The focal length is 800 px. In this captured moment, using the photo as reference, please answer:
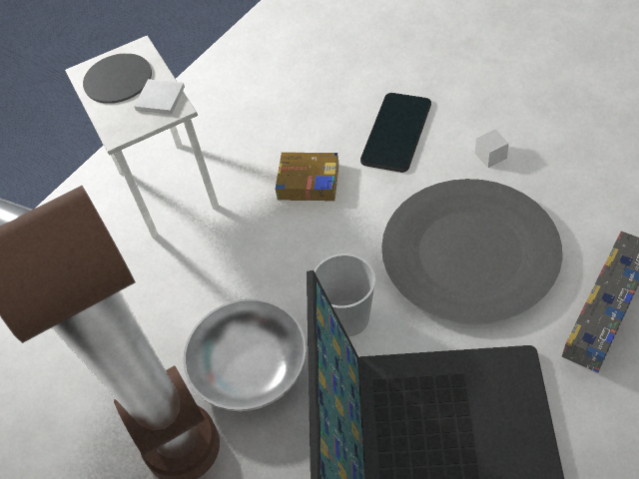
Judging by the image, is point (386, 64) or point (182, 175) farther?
point (386, 64)

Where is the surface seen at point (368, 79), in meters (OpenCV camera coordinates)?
(0.081, -0.264, 1.314)

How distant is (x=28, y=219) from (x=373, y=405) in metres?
0.588

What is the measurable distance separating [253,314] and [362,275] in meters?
0.155

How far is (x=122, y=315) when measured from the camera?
0.563 meters

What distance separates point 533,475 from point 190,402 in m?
0.389

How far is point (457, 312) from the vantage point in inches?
40.29

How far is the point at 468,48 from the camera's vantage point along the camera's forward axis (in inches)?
52.49

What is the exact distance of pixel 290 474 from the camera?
93.3cm

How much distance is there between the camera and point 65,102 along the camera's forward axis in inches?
93.22

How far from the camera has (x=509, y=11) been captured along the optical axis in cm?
137.8

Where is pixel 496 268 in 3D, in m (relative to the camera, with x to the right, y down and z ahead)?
(0.236, 0.039, 1.068)

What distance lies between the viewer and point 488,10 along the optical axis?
4.543 ft

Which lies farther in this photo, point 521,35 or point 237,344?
point 521,35

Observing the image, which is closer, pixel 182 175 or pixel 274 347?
pixel 274 347

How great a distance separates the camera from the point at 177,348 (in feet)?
3.441

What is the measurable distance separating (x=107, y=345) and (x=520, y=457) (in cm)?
53.5
